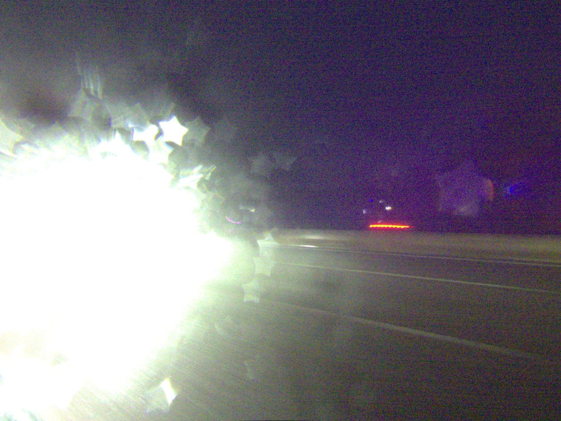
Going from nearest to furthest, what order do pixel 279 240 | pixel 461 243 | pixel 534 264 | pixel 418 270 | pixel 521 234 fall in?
1. pixel 418 270
2. pixel 534 264
3. pixel 521 234
4. pixel 461 243
5. pixel 279 240

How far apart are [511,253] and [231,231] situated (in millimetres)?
13138

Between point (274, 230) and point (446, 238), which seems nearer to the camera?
point (446, 238)

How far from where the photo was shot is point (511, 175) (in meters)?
35.4

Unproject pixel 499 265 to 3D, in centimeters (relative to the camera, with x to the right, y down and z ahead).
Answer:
(603, 147, 964)

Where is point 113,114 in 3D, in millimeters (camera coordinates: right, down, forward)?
(-658, -369, 1378)

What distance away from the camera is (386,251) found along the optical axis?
1342 cm

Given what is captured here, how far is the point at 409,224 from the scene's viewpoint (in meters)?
13.0

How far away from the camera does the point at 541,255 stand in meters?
10.4

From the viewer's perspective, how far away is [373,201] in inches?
1710

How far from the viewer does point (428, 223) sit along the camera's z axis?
12.7 meters

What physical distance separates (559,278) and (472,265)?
2.13 metres

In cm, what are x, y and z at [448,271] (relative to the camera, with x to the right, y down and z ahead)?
(420, 148, 874)

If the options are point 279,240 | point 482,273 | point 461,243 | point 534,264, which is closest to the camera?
point 482,273

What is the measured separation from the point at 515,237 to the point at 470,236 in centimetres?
125

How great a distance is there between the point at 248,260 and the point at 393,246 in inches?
223

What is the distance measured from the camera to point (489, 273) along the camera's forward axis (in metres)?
8.30

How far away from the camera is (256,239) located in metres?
18.2

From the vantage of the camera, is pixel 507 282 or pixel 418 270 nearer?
pixel 507 282

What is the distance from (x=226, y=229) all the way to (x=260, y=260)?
8.94 meters

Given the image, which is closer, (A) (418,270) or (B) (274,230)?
(A) (418,270)

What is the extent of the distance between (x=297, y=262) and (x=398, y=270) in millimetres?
2968

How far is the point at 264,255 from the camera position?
1299 centimetres
